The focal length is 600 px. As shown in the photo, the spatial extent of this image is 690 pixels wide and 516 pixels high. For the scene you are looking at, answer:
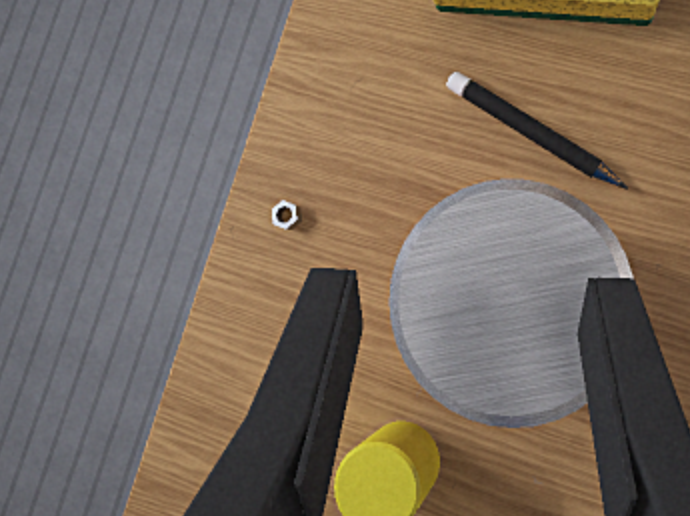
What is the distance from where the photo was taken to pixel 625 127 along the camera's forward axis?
262 mm

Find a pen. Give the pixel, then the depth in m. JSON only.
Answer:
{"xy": [533, 129], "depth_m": 0.268}

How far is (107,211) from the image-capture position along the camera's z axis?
1.379 meters

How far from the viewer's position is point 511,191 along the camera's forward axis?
0.567ft

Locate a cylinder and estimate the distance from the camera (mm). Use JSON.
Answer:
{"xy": [387, 479], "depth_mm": 248}

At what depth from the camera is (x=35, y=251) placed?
4.696 ft

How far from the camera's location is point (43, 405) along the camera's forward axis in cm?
139.6

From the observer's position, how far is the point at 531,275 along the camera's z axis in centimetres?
16.9

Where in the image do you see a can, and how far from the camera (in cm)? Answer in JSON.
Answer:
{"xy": [501, 301], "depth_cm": 17.2}

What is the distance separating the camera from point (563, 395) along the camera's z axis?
0.165 metres

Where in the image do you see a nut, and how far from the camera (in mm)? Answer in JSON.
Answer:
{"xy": [281, 211], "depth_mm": 316}

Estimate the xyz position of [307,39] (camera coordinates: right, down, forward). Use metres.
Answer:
(-0.018, -0.117, 0.321)

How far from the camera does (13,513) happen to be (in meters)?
1.401
